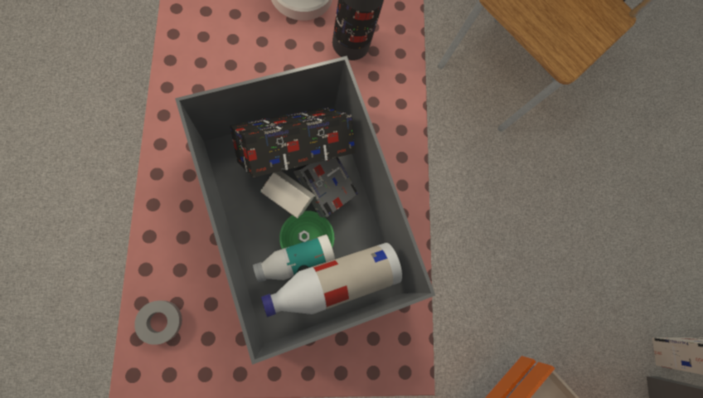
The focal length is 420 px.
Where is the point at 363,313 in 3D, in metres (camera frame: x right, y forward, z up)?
(0.018, 0.630, -0.171)

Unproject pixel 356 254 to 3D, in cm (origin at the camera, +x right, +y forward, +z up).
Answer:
(0.7, 63.3, -8.4)

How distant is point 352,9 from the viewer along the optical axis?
69.3 cm

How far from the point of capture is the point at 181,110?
59.7 centimetres

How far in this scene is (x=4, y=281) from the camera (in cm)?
145.6

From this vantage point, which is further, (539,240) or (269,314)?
(539,240)

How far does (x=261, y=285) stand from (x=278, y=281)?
0.030 meters

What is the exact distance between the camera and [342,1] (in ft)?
2.284

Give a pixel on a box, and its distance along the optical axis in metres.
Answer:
[327,185], 0.708 metres

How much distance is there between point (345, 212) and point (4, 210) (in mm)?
1430

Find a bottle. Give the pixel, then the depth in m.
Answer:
(294, 259), 0.663 m

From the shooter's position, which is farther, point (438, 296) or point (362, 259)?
point (438, 296)

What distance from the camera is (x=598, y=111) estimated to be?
1920 millimetres

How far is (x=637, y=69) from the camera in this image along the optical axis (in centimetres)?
199.9

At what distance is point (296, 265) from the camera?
0.664 metres

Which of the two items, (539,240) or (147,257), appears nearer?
(147,257)

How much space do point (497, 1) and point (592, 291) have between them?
1194mm

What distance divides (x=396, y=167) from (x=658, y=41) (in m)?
2.007

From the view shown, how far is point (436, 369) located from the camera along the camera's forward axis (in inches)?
62.23
